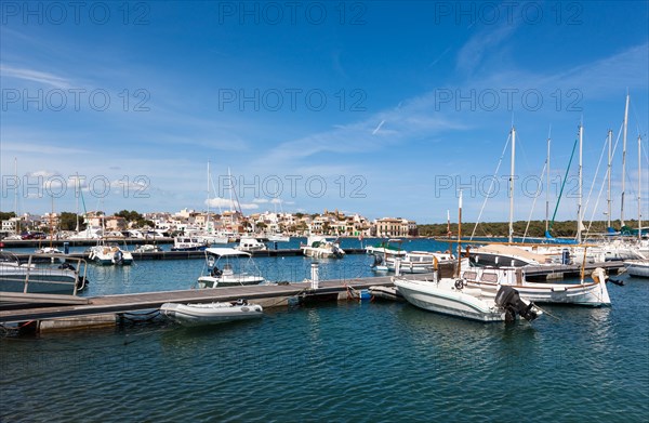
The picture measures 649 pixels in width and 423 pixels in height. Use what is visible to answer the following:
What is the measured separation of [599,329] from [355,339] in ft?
46.5

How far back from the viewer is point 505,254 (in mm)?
52188

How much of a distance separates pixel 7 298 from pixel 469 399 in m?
22.0

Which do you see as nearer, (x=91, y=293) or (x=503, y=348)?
(x=503, y=348)

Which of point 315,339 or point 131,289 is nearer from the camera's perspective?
point 315,339

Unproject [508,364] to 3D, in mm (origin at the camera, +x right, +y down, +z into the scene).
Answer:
(7804, 6453, 18641)

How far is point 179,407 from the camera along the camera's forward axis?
1324 cm

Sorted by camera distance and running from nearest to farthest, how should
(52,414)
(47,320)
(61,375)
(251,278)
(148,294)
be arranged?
(52,414), (61,375), (47,320), (148,294), (251,278)

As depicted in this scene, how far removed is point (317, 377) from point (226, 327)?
842cm

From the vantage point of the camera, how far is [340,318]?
2641cm

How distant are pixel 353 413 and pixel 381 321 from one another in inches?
503

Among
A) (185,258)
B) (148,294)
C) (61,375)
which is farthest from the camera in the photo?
(185,258)

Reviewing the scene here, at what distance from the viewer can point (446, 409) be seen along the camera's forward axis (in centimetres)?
1388

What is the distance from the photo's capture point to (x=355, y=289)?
107 feet

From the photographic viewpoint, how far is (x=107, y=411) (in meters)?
12.8

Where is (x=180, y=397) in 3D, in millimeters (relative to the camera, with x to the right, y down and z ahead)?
(-4584, 5906, 13984)

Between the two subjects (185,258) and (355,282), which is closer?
(355,282)

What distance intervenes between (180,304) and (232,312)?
2.72 m

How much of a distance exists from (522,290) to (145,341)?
972 inches

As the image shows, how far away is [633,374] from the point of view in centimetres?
1728

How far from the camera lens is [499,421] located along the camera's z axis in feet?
42.9

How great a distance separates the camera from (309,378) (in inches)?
640

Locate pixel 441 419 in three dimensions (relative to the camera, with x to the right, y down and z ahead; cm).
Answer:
(352, 622, 1320)
